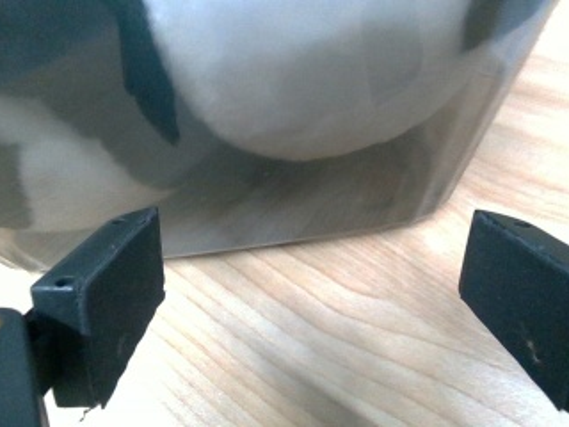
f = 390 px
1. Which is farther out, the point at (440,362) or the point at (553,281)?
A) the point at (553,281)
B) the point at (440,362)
B
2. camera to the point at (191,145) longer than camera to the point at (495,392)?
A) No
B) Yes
A
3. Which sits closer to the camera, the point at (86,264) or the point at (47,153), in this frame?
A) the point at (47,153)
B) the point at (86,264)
B
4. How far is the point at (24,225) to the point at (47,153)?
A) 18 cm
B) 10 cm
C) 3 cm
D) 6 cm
C
